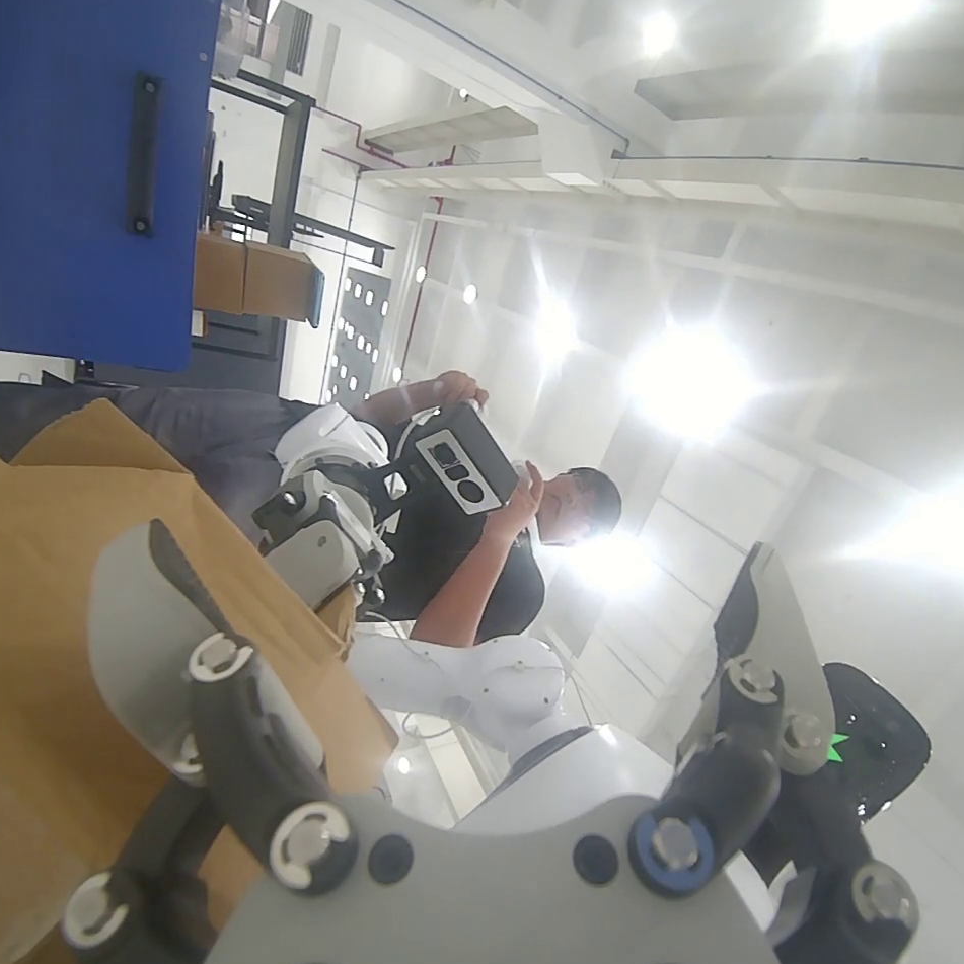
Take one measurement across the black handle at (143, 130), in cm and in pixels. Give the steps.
True size ≈ 13.8 cm
Edges: (138, 234), (147, 74)
Size in the image = sqrt((147 - 138)^2 + (234 - 74)^2) = 160 px
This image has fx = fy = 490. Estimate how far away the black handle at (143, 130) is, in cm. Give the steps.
Distance from the camera = focal length * true size / size in the image = 490 * 13.8 / 160 = 42.3 cm
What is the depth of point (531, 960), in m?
0.05
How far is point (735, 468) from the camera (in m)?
5.32
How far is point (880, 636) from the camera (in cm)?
410.1
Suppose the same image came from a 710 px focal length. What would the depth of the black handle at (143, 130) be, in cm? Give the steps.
Distance from the camera = focal length * true size / size in the image = 710 * 13.8 / 160 = 61.2 cm
